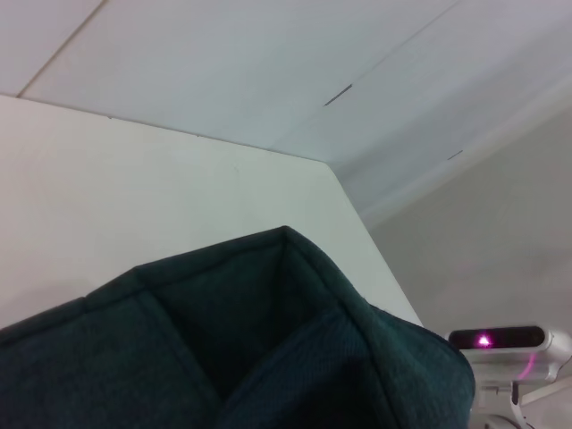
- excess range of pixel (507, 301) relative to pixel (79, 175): 972 millimeters
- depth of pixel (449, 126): 995 millimeters
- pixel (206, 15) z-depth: 424 millimeters
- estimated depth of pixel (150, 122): 529 millimeters
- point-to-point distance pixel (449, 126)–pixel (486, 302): 601 millimeters
